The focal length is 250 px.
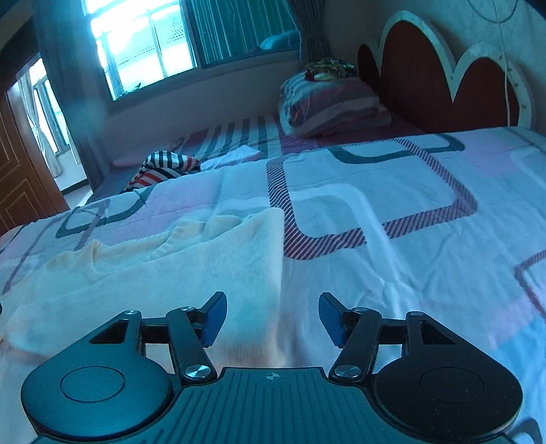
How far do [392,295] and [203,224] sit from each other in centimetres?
21.6

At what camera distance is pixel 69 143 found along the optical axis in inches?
113.10

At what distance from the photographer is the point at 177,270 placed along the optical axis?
0.233m

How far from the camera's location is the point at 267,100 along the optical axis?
5.414 ft

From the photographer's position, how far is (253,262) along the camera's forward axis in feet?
0.722

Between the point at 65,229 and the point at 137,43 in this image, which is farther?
the point at 137,43

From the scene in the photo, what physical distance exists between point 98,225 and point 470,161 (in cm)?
62.2

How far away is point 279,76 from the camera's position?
1551 millimetres

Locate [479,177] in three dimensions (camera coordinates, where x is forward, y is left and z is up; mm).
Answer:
(260, -293, 82)

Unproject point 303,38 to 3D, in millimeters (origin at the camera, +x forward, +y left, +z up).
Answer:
(1344, -227, 1348)

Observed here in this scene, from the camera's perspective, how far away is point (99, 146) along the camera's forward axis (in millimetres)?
1649

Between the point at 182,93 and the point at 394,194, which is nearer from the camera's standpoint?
the point at 394,194

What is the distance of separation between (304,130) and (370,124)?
33.4 centimetres

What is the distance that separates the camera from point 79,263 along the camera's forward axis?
0.939 feet

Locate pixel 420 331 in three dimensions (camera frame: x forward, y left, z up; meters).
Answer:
(0.074, -0.053, -0.033)

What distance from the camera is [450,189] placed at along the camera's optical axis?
10.03 inches

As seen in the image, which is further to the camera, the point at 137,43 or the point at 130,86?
the point at 130,86

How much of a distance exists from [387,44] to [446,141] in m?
1.136

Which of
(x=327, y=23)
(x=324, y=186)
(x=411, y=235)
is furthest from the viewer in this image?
(x=327, y=23)

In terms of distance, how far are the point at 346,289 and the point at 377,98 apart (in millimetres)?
1182

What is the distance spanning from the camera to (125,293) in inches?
8.64

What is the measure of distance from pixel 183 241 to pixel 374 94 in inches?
46.75

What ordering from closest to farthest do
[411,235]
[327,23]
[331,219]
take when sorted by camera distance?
[411,235]
[331,219]
[327,23]
